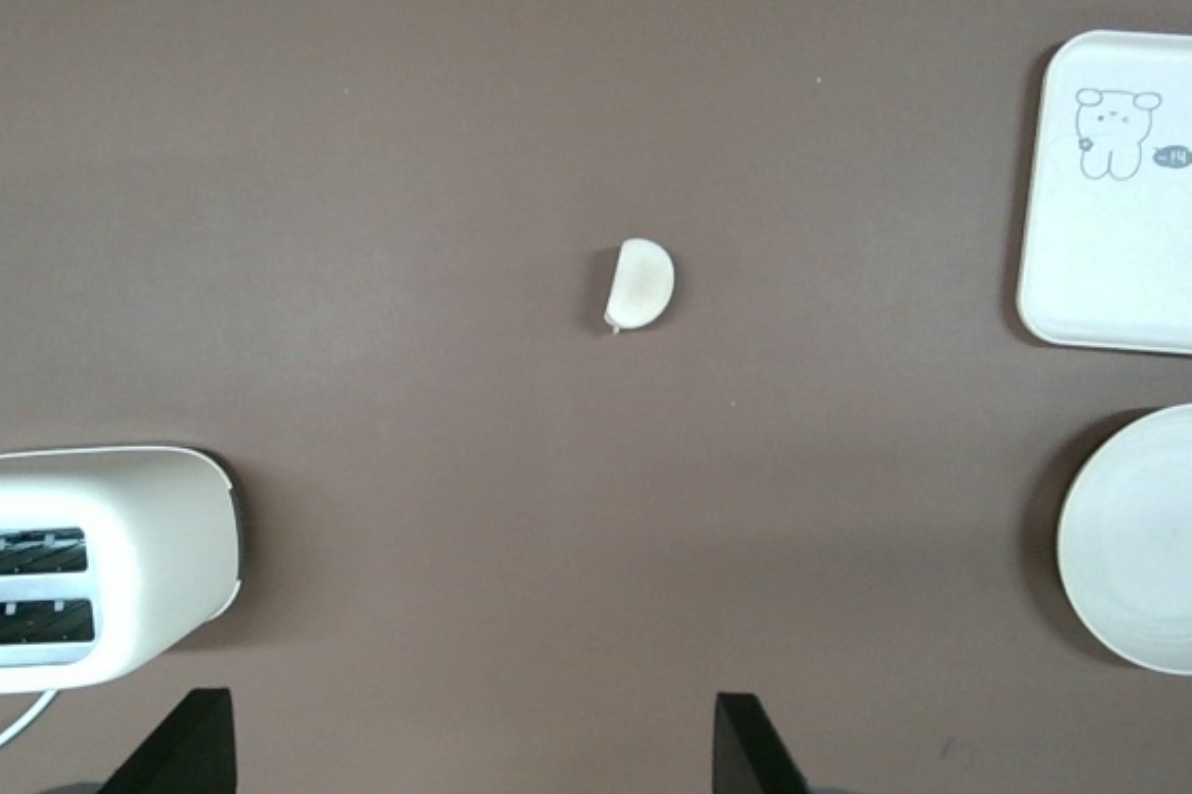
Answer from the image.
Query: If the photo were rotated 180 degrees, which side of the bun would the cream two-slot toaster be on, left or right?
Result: right
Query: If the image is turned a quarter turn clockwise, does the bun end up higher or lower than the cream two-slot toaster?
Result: lower
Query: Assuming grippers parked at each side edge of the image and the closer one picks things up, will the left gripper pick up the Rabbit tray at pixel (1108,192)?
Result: no
